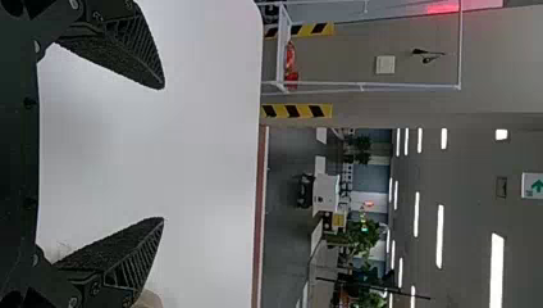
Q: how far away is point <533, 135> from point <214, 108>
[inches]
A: 144.2 inches.
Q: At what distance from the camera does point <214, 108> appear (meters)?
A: 0.439 meters.
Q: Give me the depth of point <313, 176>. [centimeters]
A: 520.6 centimeters.
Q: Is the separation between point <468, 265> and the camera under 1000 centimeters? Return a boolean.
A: True
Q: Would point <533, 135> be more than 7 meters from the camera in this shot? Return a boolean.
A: False
